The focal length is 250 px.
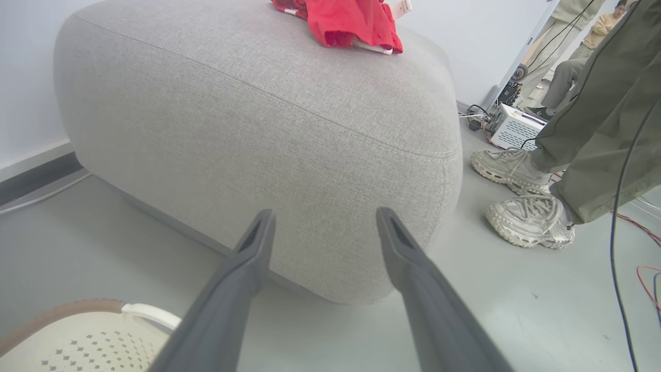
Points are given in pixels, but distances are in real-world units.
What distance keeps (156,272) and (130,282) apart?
35mm

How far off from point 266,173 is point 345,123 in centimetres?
9.1

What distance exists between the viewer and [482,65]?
120.5 cm

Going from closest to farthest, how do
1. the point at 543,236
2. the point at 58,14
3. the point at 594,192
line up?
1. the point at 58,14
2. the point at 594,192
3. the point at 543,236

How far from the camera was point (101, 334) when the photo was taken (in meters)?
0.233

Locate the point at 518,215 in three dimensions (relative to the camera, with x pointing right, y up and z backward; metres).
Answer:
(0.499, -0.098, -0.658)

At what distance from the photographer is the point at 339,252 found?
27.0cm

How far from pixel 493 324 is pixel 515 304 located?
0.090 meters

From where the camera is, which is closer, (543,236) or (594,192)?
(594,192)

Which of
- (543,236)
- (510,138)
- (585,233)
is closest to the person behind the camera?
(543,236)

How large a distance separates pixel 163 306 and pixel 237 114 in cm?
31.0

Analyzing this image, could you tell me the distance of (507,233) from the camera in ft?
2.159

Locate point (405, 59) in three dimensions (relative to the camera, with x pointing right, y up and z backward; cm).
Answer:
(10.7, 16.7, -35.5)

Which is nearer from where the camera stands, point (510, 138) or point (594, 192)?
point (594, 192)

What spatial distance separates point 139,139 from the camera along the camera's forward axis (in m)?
0.287

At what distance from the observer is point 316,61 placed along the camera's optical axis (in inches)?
10.75

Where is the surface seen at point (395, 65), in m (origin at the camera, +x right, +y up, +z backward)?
(0.085, 0.143, -0.321)

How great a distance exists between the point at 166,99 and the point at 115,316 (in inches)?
8.28

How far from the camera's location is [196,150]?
0.873 ft

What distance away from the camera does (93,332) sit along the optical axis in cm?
22.9

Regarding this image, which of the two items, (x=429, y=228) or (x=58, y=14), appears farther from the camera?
(x=58, y=14)

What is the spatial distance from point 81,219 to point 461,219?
0.837 m

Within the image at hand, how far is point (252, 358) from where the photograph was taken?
13.51 inches
